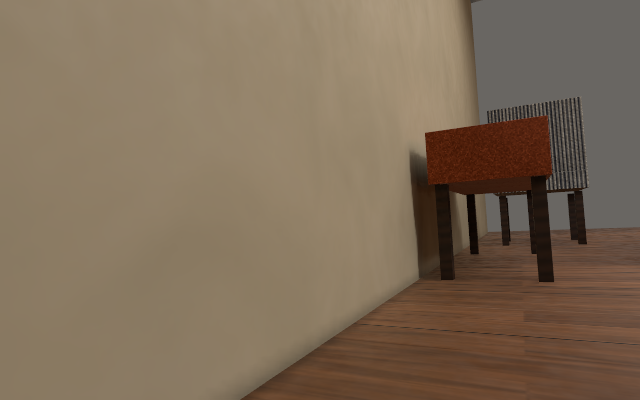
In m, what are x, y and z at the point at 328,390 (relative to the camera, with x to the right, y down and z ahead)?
(0.014, 0.305, 0.637)

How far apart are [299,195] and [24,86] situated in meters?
0.52

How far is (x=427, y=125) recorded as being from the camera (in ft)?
6.98

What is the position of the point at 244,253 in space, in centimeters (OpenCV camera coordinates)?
(-12.4, 8.8, 65.5)

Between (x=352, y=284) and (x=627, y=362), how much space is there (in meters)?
0.58

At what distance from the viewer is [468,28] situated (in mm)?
4893

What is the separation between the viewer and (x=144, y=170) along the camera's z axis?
49.1 cm

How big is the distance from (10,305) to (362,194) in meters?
0.92

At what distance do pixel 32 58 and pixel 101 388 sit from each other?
34.2cm

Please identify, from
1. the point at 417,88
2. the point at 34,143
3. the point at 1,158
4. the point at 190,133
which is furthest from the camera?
the point at 417,88

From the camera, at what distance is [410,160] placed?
173.0cm

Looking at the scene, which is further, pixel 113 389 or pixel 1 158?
pixel 113 389

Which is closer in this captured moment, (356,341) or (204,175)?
(204,175)

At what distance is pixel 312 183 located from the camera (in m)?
0.89

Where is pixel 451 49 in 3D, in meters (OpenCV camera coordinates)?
(1.078, -1.234, 3.265)

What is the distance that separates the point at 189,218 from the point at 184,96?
0.563 ft

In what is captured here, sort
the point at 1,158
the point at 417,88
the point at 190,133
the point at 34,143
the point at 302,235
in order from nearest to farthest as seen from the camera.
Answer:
the point at 1,158
the point at 34,143
the point at 190,133
the point at 302,235
the point at 417,88

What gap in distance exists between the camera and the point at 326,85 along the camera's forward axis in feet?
3.26

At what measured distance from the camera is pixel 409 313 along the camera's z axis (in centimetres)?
111.7

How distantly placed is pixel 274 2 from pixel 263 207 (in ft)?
1.37

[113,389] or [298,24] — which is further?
[298,24]

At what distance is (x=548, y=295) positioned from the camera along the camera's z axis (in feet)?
4.13

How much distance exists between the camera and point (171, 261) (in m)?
0.52
